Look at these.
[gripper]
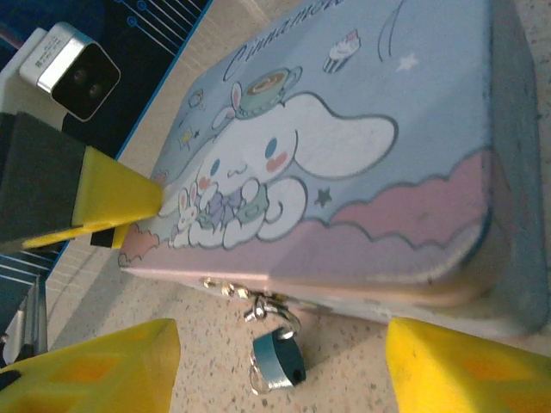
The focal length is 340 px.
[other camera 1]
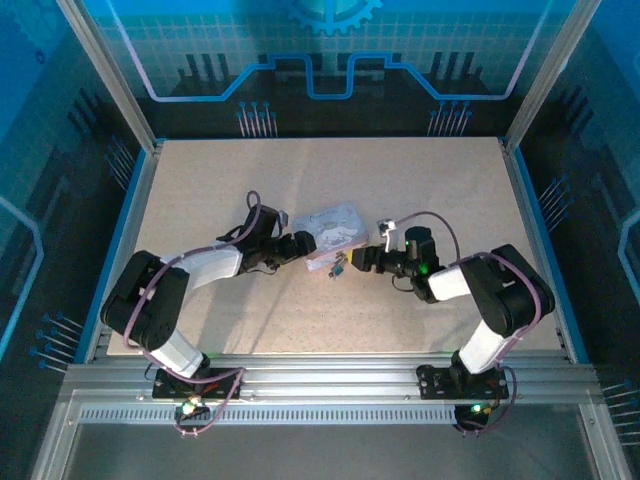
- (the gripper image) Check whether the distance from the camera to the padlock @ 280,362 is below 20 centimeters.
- Yes.
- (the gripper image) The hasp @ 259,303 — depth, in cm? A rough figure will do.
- Roughly 13 centimeters.
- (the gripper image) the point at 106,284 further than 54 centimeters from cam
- No.
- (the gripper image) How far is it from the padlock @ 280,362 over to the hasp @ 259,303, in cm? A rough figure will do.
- ~3 centimeters
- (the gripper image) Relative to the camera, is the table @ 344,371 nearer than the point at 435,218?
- No.
